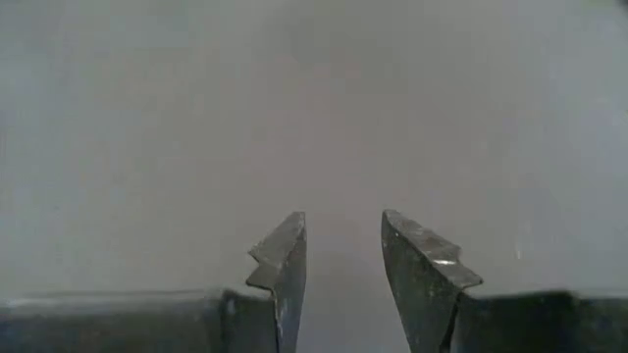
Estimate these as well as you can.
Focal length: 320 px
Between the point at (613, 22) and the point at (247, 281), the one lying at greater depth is the point at (613, 22).
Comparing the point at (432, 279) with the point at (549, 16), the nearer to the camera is the point at (432, 279).
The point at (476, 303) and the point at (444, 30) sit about 24.2 cm from each other.
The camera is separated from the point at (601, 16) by 24.1 cm.
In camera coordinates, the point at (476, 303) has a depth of 4.9 cm.
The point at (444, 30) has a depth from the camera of 24.0 cm.
